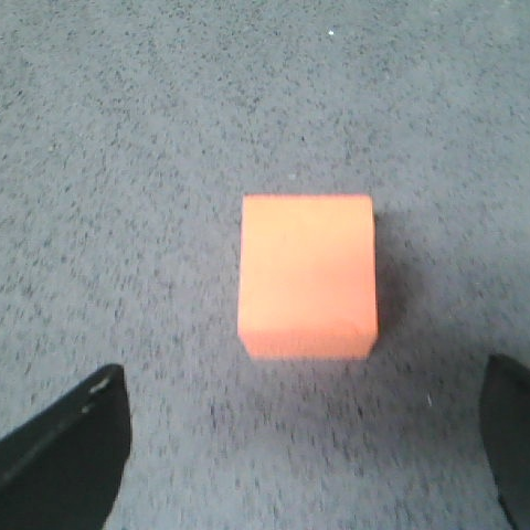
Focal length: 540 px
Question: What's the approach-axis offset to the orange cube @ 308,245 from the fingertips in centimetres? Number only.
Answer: 12.7

